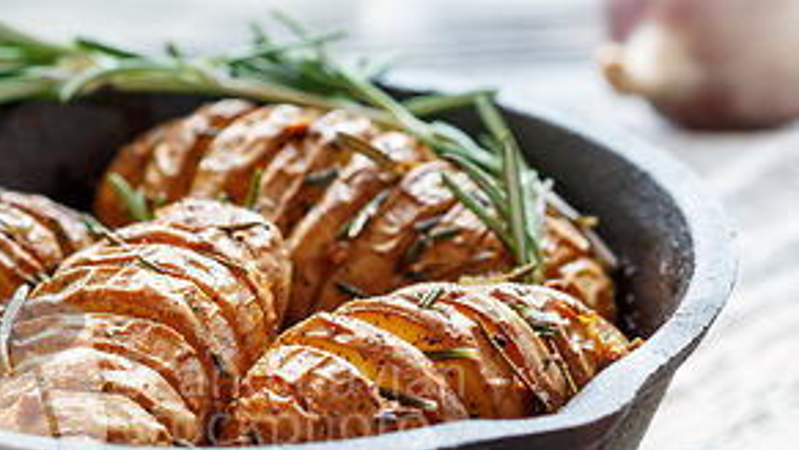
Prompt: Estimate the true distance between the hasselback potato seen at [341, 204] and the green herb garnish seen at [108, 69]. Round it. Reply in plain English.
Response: The distance is about 7 cm.

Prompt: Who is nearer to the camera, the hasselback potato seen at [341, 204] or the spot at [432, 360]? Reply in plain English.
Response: The spot at [432, 360] is the nearer one.

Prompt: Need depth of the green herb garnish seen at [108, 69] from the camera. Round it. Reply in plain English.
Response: Somewhere near 43 cm.

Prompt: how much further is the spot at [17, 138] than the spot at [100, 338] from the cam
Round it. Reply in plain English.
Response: The gap is 11 cm.

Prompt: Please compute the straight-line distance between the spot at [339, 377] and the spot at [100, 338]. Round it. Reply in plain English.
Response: About 4 cm.

